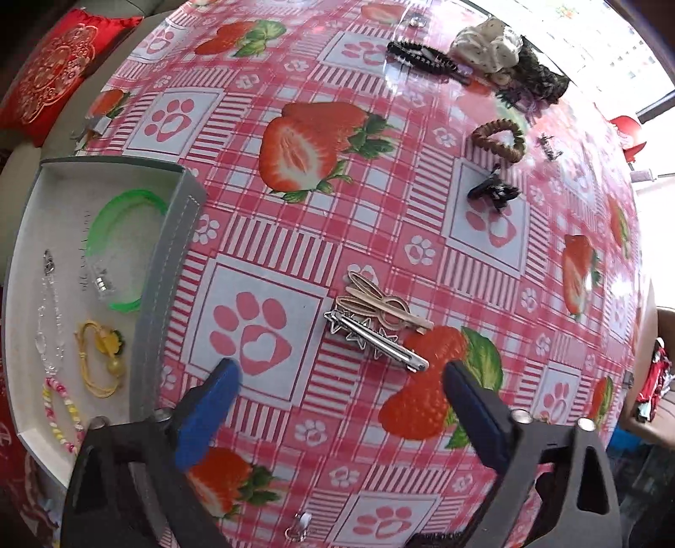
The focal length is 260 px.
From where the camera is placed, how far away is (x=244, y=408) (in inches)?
5.22

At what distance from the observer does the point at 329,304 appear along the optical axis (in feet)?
0.465

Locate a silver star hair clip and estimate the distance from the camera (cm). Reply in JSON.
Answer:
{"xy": [373, 344], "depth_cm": 13.7}

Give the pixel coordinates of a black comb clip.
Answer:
(424, 57)

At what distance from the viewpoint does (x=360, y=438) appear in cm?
13.9

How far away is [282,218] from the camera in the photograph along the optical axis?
142 mm

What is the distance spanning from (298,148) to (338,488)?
0.222 meters

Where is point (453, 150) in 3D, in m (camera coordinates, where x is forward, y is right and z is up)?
(0.158, 0.083, 0.101)

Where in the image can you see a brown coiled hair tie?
(499,139)

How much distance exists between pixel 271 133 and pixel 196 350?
0.143 m

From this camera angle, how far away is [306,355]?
5.47 inches

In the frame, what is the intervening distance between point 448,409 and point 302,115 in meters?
0.218

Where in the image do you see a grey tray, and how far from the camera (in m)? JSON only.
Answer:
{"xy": [162, 287], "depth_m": 0.114}

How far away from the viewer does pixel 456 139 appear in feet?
0.523

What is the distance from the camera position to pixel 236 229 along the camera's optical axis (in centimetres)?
13.9

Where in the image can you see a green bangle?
(125, 249)

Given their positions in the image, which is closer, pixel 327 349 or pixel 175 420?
pixel 175 420

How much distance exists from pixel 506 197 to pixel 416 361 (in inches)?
4.76

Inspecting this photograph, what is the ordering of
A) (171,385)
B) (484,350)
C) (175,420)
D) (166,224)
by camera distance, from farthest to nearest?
(484,350)
(171,385)
(166,224)
(175,420)

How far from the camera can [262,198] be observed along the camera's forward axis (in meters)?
0.142

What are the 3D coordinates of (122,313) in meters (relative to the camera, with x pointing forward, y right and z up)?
(0.122, -0.139, -0.016)

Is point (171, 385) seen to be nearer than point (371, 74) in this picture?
Yes

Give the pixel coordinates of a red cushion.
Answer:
[55,80]
